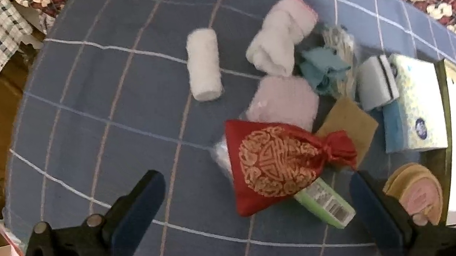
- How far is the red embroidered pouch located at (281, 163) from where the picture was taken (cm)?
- 17.2 centimetres.
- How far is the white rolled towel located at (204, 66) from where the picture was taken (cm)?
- 23.2 centimetres.
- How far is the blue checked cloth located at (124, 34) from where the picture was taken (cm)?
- 25.1 centimetres.
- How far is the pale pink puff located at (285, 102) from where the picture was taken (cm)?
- 23.0 centimetres.
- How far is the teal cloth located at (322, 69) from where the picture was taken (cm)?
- 22.8 centimetres.
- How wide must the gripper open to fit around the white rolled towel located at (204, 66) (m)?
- 0.036 metres.
